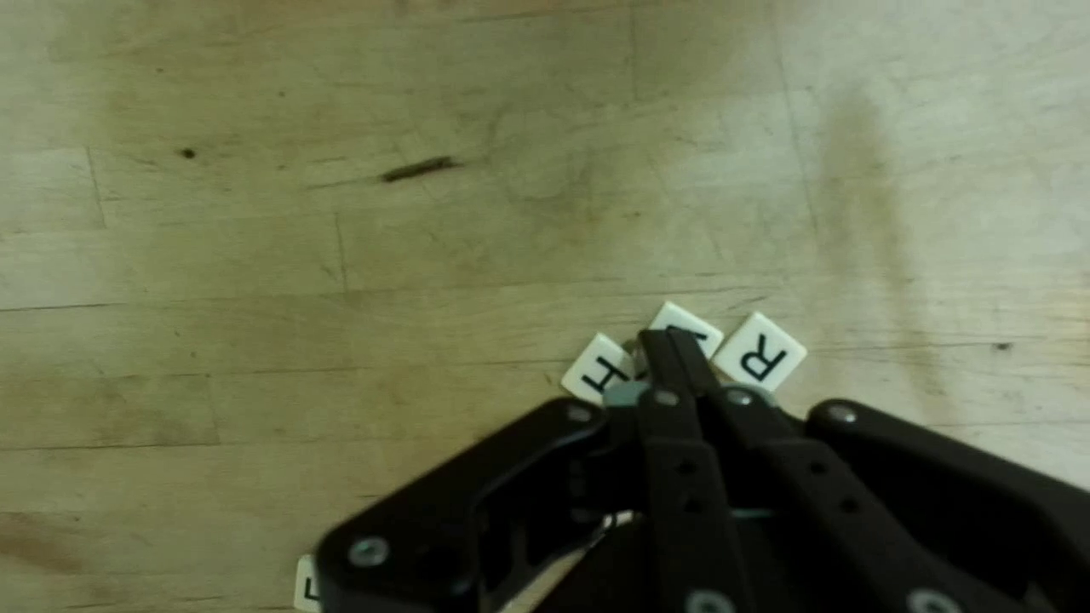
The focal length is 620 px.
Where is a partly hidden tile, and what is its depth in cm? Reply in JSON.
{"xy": [675, 317], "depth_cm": 17.5}
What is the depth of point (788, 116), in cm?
16.2
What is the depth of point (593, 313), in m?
0.178
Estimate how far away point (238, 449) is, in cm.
20.0
